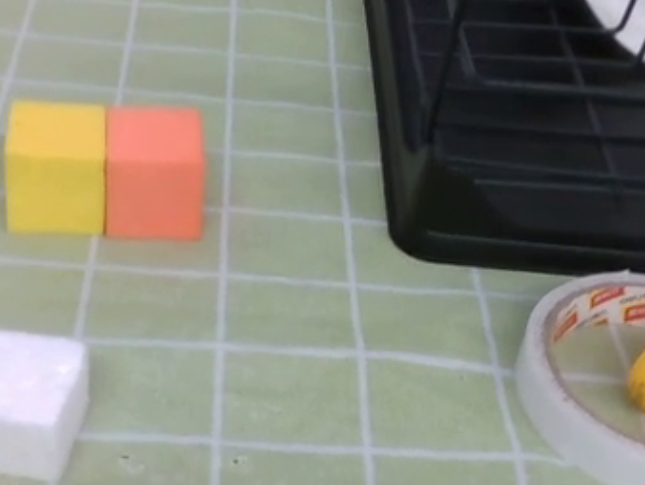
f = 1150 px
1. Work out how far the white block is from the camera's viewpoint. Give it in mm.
approx. 346 millimeters
